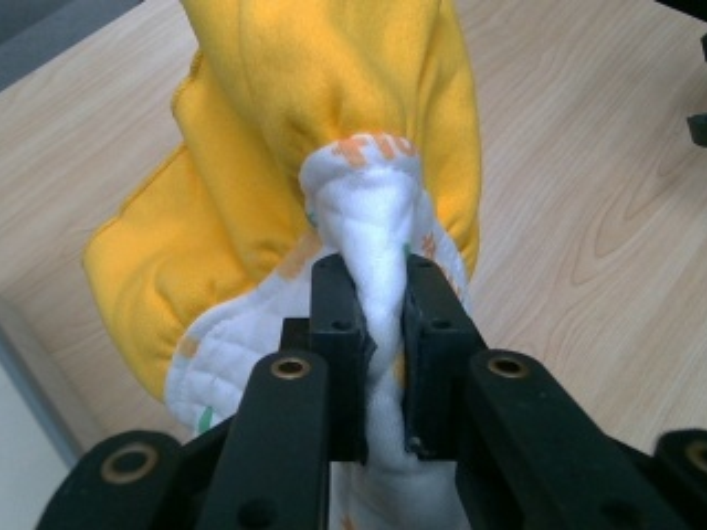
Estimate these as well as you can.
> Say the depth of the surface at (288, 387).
6.7 cm
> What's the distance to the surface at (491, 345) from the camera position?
30.0 cm
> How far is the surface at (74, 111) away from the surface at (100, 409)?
25.8 cm
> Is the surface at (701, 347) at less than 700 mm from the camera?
yes
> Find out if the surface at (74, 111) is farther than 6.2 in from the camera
yes
